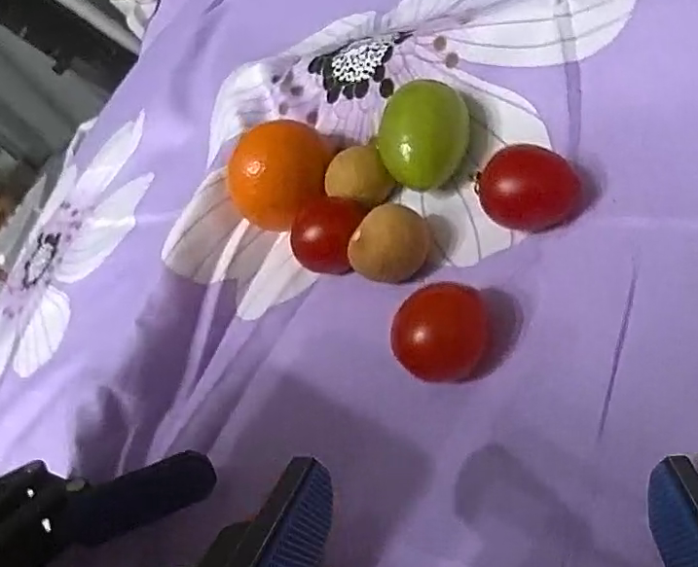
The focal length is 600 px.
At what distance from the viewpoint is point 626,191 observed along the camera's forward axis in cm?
17.0

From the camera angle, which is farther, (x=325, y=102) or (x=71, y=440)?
(x=325, y=102)

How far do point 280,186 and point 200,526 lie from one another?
0.13 metres

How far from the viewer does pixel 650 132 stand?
0.17m

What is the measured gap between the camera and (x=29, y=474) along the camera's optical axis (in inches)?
7.34

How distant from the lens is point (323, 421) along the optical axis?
0.19 metres

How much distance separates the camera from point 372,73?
0.25 meters

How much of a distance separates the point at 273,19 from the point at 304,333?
0.940 feet

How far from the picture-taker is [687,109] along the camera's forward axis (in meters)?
0.16

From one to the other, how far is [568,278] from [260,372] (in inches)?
4.57

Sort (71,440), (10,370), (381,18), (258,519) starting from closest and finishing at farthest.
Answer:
1. (258,519)
2. (71,440)
3. (381,18)
4. (10,370)

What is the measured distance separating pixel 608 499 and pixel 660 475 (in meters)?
0.03

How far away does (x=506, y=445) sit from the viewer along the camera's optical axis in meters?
0.15

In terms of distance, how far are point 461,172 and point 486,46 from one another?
5.2 cm

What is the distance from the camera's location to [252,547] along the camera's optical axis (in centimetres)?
9.0

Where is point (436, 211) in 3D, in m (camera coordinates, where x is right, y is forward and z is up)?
(0.031, 0.215, 0.026)

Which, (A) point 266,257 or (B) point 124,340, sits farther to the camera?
(A) point 266,257

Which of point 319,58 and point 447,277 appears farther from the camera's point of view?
point 319,58

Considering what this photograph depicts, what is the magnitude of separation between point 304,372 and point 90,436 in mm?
90

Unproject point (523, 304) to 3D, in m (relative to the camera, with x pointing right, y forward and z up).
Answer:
(0.051, 0.171, -0.006)

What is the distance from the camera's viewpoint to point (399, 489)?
0.530 feet

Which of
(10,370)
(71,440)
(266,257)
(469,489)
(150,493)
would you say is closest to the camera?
(469,489)

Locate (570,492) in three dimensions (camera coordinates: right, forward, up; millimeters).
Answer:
(53, 132, -51)
